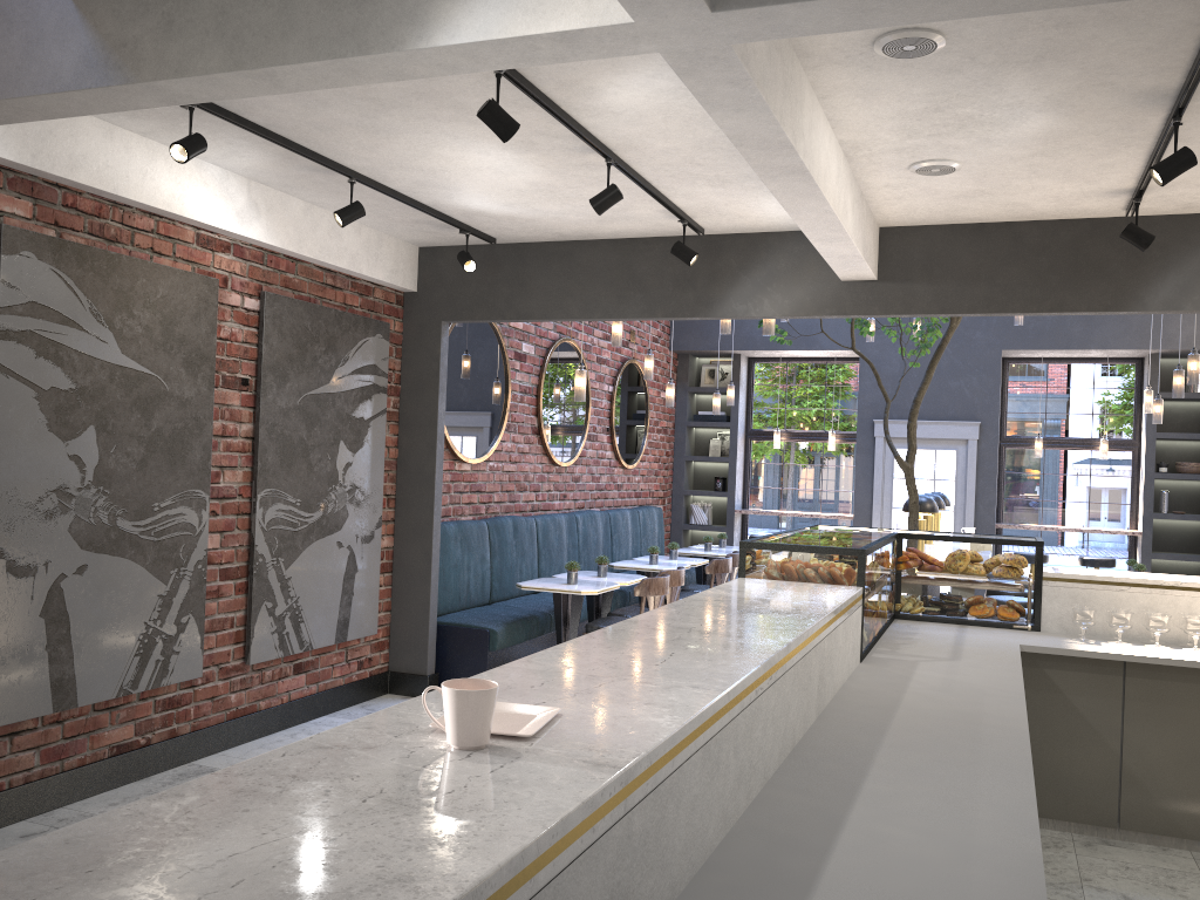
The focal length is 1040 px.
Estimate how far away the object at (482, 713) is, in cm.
171.4
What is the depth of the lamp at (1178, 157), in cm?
386.1
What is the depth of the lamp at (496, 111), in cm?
364.9
